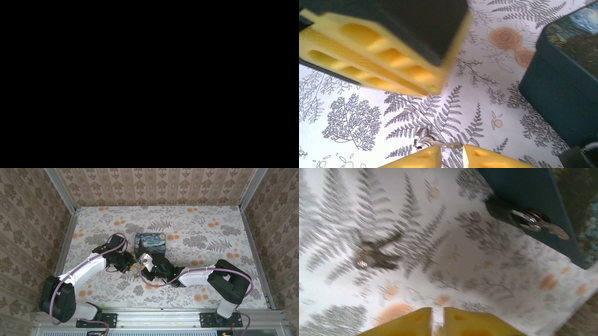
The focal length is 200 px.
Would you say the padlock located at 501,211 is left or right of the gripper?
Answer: right
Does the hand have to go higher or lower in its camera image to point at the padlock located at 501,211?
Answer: up
